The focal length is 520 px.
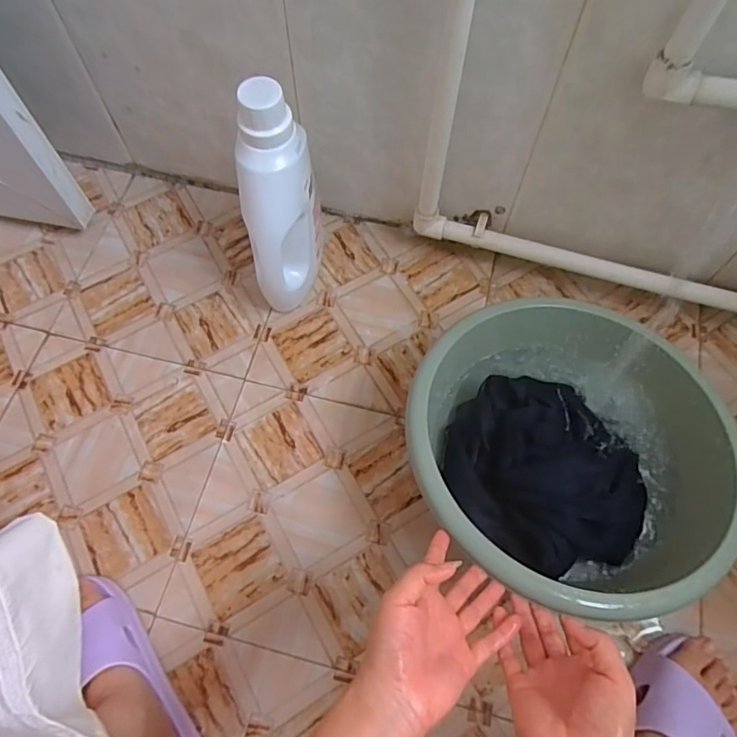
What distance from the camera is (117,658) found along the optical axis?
0.520 meters

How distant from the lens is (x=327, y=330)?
2.407 feet

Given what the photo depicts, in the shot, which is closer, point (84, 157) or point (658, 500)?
point (658, 500)

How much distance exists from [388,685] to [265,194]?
491 mm

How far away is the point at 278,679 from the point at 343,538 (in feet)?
0.530

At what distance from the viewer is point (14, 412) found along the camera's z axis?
686 mm

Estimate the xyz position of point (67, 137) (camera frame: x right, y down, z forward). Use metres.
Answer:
(-0.469, -0.360, 0.809)

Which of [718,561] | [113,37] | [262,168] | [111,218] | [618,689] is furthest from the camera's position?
[111,218]

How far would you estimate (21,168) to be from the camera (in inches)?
27.17

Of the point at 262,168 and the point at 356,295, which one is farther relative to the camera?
the point at 356,295

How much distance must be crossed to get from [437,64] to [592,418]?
0.427 meters

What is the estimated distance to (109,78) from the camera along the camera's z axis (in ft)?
2.275

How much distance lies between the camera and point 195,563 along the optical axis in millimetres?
614

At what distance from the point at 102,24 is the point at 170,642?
0.730 m

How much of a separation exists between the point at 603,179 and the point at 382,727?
0.617 metres

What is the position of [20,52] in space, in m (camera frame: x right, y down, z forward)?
(-0.461, -0.418, 0.689)

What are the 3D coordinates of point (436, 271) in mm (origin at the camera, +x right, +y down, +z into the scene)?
(100, -143, 769)

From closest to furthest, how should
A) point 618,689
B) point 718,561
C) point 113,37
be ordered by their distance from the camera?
point 618,689, point 718,561, point 113,37

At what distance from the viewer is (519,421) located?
0.591 meters

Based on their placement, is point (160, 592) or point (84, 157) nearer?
point (160, 592)

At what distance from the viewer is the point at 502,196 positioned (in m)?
0.698

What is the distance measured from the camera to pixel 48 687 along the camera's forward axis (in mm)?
340

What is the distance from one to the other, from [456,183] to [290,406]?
37.3cm
